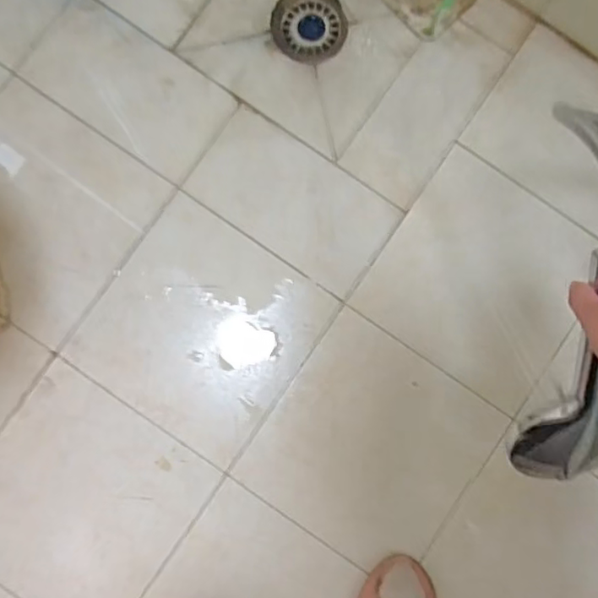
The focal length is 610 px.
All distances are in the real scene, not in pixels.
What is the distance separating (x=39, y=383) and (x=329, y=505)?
452 mm

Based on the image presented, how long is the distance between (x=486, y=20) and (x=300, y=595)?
2.937 ft

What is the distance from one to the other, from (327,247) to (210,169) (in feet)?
0.681

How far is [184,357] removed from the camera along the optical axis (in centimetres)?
87.1

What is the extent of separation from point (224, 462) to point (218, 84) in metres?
0.553

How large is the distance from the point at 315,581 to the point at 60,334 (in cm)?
50.4

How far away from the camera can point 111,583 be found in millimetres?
848

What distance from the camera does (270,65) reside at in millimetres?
910

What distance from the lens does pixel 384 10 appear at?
3.014 feet

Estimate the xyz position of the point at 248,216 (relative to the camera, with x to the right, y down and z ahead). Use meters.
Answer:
(-0.074, -0.122, 0.898)

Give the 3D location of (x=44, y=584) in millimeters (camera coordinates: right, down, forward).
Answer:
(-349, 390, 844)

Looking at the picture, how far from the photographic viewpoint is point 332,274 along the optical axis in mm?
889

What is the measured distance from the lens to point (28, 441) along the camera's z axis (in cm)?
85.5

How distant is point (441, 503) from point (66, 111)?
793mm

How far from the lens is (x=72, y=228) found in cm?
87.5

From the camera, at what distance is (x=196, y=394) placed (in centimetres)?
86.9

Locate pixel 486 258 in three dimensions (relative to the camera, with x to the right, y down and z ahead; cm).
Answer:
(28.4, -6.2, 91.7)

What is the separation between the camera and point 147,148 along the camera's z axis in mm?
894
